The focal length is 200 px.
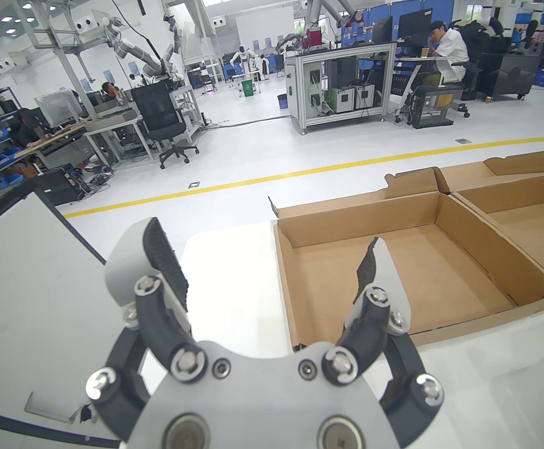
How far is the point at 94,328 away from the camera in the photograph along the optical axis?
48.5cm

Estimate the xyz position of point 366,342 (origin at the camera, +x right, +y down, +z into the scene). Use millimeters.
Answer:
(34, 39, 67)

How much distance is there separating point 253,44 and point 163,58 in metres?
3.089

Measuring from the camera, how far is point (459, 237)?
13.21 inches

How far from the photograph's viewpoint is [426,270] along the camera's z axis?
0.317m

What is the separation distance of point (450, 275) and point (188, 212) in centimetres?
194.6

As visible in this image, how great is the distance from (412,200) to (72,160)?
434.2cm

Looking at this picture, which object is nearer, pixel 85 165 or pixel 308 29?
pixel 308 29

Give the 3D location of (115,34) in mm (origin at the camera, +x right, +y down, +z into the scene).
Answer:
(-1984, -2555, 2428)

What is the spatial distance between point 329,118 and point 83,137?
3.982 metres

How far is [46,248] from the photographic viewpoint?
1.315ft

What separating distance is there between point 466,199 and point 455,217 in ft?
0.117

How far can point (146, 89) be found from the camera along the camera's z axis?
2656 mm

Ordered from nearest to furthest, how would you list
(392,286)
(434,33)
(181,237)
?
(392,286) → (181,237) → (434,33)

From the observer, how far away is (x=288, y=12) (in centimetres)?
469.5

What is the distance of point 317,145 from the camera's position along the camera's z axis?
255.9 cm

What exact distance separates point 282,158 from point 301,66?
1.181 m

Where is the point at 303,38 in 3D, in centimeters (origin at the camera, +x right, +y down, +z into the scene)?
(51.1, -254.3, 260.6)

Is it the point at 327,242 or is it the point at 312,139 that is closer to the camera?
the point at 327,242

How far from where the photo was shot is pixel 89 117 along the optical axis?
10.907ft

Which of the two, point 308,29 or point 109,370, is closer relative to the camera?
point 109,370

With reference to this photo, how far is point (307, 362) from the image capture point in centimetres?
6.0

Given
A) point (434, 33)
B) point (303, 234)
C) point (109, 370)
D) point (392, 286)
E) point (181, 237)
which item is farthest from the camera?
point (434, 33)
